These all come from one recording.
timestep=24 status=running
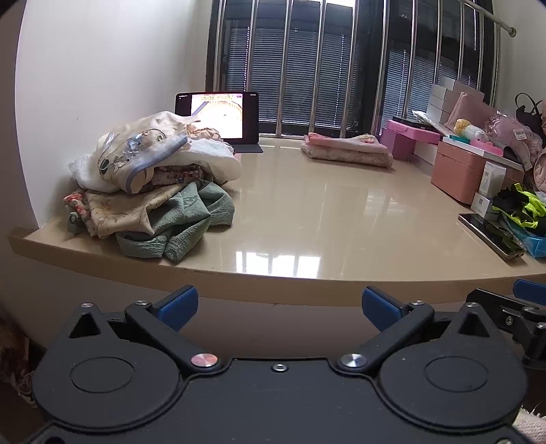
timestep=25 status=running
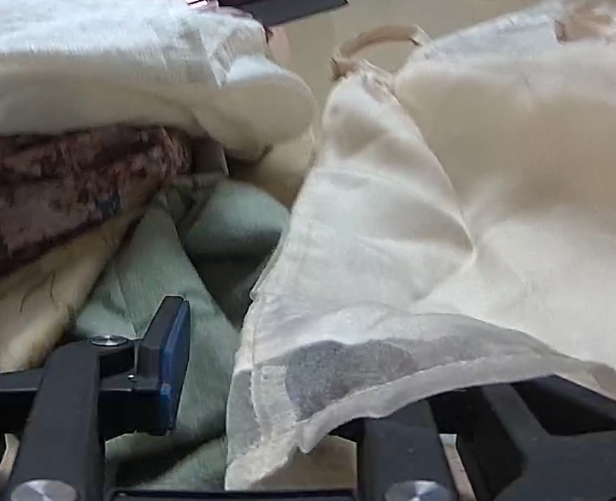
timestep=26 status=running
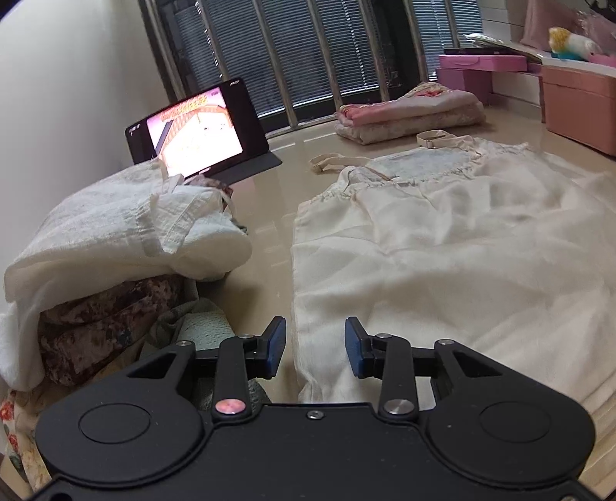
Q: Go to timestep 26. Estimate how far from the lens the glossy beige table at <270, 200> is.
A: ~14.5 inches
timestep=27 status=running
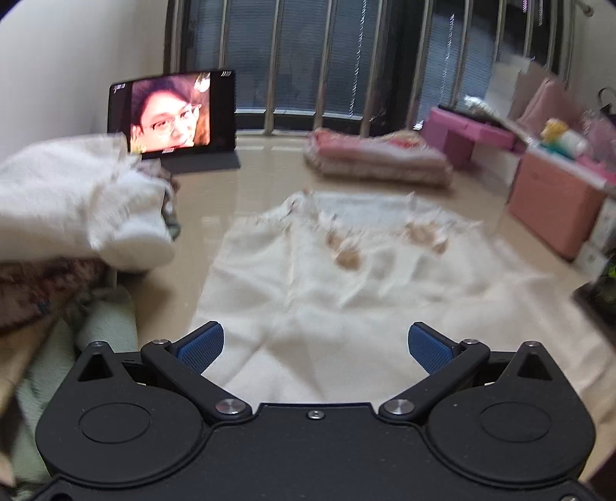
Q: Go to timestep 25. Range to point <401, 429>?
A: ~3.1 inches
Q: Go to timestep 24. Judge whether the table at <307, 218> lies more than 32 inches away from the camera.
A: No
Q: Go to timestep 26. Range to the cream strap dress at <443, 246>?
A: ~7.9 inches
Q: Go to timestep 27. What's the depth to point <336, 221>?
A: ~13.2 inches
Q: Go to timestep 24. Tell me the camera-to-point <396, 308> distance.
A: ~3.9 inches
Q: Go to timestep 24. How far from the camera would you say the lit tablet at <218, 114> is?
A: ~30.9 inches
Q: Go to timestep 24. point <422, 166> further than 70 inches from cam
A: No
